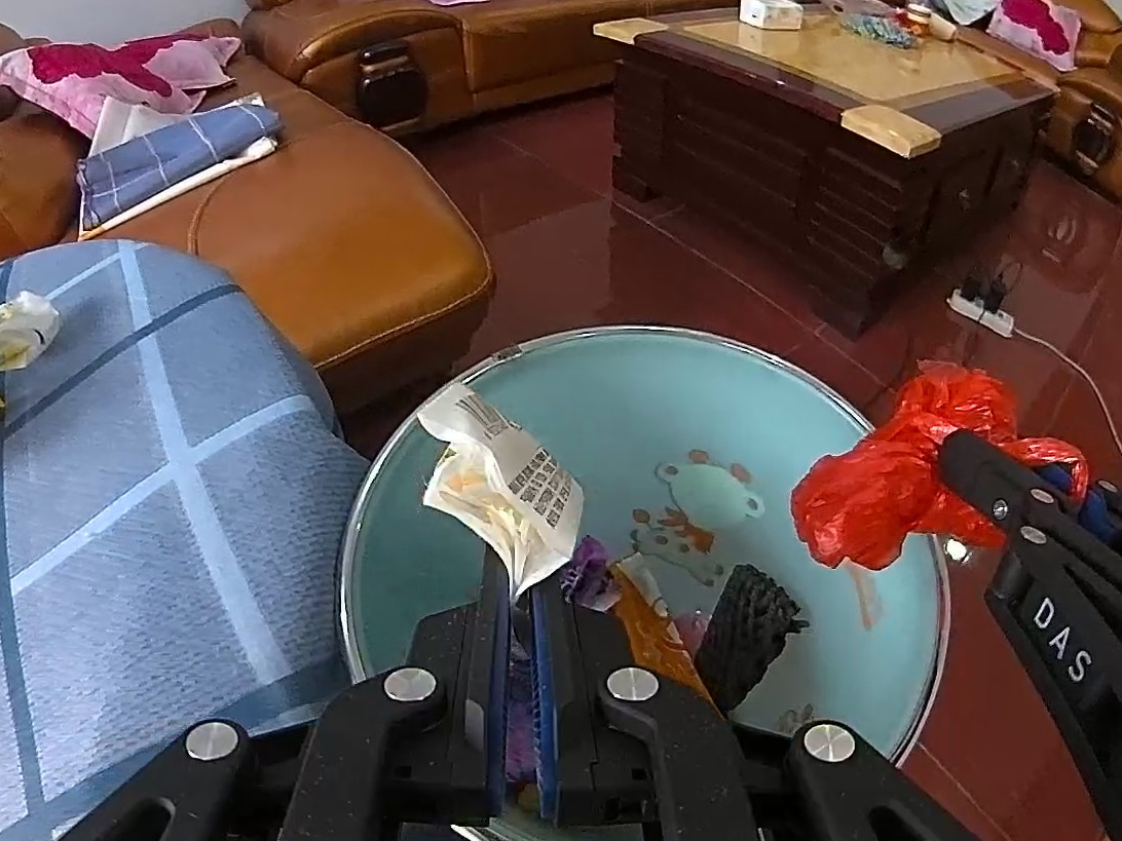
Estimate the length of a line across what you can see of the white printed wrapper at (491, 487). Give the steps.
Real size ~ 2.1 cm
Edges: (458, 519), (537, 444)
Size in pixels = sqrt((537 - 458)**2 + (519 - 444)**2) = 109 px
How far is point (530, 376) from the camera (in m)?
0.277
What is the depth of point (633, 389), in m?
0.294
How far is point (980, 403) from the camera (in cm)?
15.7
